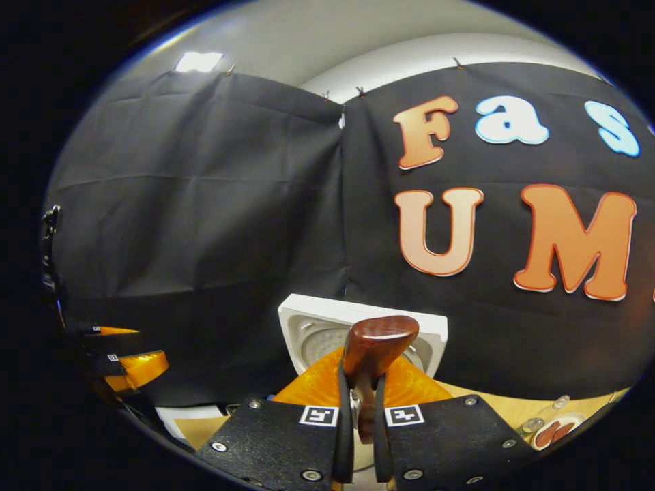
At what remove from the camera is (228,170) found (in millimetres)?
690

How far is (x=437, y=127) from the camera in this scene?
614 mm

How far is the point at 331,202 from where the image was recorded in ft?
3.20

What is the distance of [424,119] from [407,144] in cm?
14.2

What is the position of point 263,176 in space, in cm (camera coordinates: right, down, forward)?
(-25.4, -29.8, 77.4)

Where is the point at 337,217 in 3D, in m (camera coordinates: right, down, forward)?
(0.044, -0.147, 0.991)

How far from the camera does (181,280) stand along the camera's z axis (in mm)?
562

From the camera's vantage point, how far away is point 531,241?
375mm

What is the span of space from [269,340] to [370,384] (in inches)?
30.19

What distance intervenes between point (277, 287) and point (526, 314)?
0.82 metres

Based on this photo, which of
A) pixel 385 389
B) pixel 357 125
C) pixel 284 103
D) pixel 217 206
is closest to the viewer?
pixel 385 389

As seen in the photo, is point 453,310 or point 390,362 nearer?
point 390,362

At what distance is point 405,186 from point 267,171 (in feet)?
1.75

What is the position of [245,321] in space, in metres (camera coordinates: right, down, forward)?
(-0.296, 0.298, 0.691)

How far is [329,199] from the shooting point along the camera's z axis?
3.184 feet

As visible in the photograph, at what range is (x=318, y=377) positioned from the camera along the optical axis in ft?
0.32

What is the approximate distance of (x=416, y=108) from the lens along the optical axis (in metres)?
0.68

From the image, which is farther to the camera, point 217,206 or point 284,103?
point 284,103

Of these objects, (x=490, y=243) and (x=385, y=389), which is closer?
(x=385, y=389)

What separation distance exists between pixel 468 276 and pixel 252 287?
705mm

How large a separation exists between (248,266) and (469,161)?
825 millimetres

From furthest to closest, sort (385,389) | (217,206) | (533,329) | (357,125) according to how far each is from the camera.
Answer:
1. (357,125)
2. (217,206)
3. (533,329)
4. (385,389)

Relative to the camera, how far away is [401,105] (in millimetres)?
743
